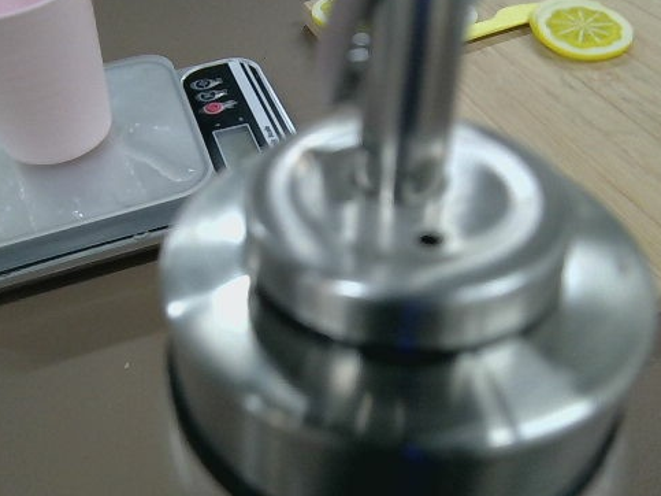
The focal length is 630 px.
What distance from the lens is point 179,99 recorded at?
0.361 metres

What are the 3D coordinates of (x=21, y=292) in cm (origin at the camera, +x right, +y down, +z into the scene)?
(-15.6, 2.2, 31.3)

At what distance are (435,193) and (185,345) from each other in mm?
78

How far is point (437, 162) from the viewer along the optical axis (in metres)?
0.162

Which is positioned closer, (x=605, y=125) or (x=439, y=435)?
(x=439, y=435)

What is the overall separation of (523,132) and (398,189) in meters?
0.221

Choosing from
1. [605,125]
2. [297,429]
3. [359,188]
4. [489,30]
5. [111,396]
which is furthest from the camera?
[489,30]

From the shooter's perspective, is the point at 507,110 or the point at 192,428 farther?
the point at 507,110

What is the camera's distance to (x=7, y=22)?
0.254 m

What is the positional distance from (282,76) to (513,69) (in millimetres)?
152

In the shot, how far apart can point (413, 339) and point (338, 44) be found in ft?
0.277

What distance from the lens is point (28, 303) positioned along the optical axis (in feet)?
1.010

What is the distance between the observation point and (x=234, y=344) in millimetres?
158

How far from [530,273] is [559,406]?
0.042m

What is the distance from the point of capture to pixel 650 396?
26.2 centimetres

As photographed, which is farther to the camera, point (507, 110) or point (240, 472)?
point (507, 110)

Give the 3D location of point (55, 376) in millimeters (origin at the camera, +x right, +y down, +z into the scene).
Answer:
(-124, 58, 278)

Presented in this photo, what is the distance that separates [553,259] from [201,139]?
215mm

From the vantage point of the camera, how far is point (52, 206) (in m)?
0.301

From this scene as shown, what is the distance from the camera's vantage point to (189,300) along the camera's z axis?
6.69 inches

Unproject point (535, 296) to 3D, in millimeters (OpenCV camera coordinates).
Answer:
(53, 13, 165)

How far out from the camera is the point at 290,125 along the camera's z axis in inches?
14.41

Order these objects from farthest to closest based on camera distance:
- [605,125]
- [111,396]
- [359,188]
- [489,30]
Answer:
[489,30] → [605,125] → [111,396] → [359,188]
